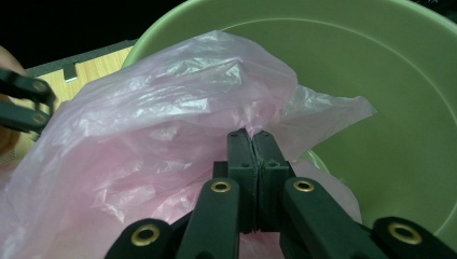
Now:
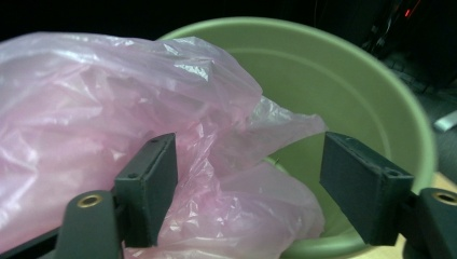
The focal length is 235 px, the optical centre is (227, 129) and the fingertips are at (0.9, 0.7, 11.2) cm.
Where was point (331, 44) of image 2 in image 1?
[381, 3]
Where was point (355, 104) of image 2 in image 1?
[413, 79]
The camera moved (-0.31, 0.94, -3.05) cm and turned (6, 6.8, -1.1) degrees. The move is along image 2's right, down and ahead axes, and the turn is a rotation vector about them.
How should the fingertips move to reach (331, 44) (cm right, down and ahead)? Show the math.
In image 1: (381, 3)
Lens distortion: small
Without the rotation = (381, 3) rotated by (-6, -6.8, 1.1) degrees = (340, 42)
Shift in x = 340 - 331 = 9 px, too small to triangulate
Depth by eye: about 23.8 cm
Right of the camera = (x - centre x) * depth / focal length = (331 - 227) * 23.8 / 235 = 10.5 cm
Down from the camera = (y - centre y) * depth / focal length = (44 - 129) * 23.8 / 235 = -8.6 cm
From the fingertips = (right, down, depth) - fingertips = (10.5, -8.6, 23.8) - (0.9, 0.7, 11.2) = (9.6, -9.3, 12.6) cm
Between the fingers? no
